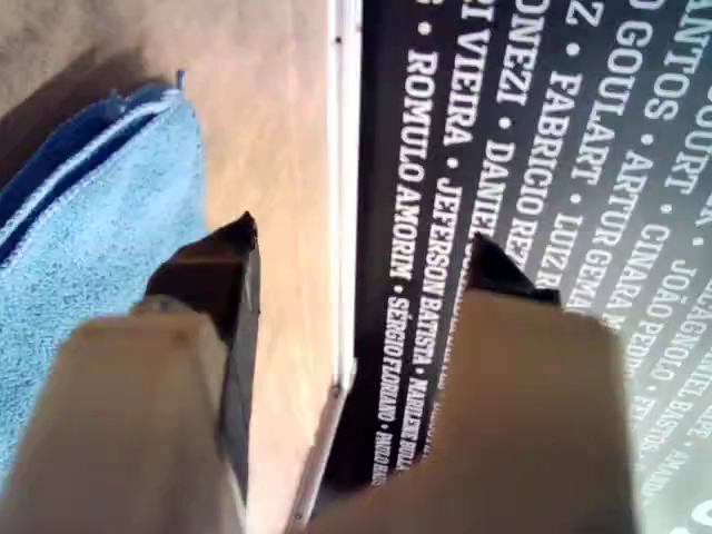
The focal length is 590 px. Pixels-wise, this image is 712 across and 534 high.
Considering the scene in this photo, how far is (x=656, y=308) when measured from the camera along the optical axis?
0.691 m

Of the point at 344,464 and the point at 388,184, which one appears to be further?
the point at 344,464

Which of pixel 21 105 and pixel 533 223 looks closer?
pixel 21 105

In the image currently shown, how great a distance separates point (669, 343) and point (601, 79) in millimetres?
376

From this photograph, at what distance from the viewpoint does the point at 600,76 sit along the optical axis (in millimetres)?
519

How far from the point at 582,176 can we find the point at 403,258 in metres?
0.232

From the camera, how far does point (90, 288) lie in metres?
0.207

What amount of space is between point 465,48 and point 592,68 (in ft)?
0.371

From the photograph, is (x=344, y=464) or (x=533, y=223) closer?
(x=533, y=223)

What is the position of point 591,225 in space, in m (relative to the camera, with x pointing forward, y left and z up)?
(0.630, -0.280, 0.055)

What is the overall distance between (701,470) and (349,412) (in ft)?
1.838

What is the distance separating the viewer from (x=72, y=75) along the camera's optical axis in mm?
179

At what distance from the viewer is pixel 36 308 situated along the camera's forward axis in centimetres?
18.1

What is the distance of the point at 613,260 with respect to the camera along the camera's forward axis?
0.657m

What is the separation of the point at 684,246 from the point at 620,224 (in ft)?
0.244

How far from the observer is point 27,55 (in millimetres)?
159

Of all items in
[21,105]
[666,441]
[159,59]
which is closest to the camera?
[21,105]

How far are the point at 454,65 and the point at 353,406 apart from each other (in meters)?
0.637

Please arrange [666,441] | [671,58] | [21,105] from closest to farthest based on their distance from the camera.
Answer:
[21,105], [671,58], [666,441]

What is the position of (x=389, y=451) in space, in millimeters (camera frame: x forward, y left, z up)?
(1101, -108, -330)

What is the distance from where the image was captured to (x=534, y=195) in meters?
0.621

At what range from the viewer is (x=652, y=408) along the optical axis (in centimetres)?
82.5

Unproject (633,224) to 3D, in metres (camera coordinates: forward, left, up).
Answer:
(0.617, -0.319, 0.055)
